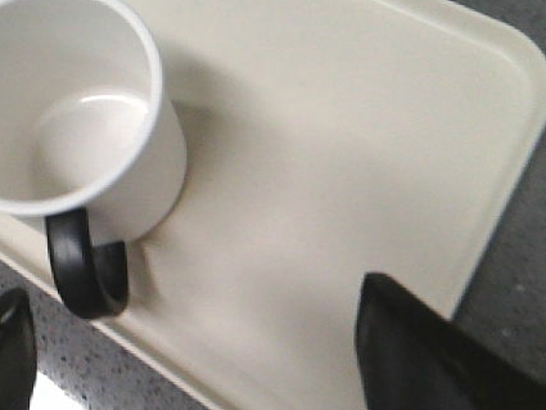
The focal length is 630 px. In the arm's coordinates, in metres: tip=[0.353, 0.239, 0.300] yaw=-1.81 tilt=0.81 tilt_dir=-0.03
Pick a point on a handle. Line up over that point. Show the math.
Handle: at (89, 273)
Spot straight below the gripper: (289, 392)
Error right in the picture ≈ -0.060 m
Error up in the picture ≈ 0.037 m
Picture right, in the arm's axes = (cos(yaw), sin(yaw)) = (cos(-1.81), sin(-1.81)) = (-0.237, -0.972)
Picture up, in the arm's axes = (-sin(yaw), cos(yaw)) = (0.972, -0.237)
Move = error right × picture right + error up × picture up = -0.060 × (-0.237, -0.972) + 0.037 × (0.972, -0.237) = (0.050, 0.050) m
Target = tip + move = (0.353, 0.239) + (0.050, 0.050) = (0.403, 0.289) m
Distance to move = √(0.050² + 0.050²) = 0.071 m
Lined up before moving (within 0.02 m)? 0.071 ≥ 0.02, so no
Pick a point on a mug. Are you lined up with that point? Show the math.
Mug: at (49, 118)
Spot straight below the gripper: (289, 392)
Error right in the picture ≈ -0.101 m
Error up in the picture ≈ 0.126 m
Picture right, in the arm's axes = (cos(yaw), sin(yaw)) = (cos(-1.81), sin(-1.81)) = (-0.237, -0.972)
Picture up, in the arm's axes = (-sin(yaw), cos(yaw)) = (0.972, -0.237)
Move = error right × picture right + error up × picture up = -0.101 × (-0.237, -0.972) + 0.126 × (0.972, -0.237) = (0.146, 0.068) m
Target = tip + move = (0.353, 0.239) + (0.146, 0.068) = (0.499, 0.307) m
Distance to move = √(0.146² + 0.068²) = 0.161 m
Lined up (within 0.02 m)? 0.161 ≥ 0.02, so no
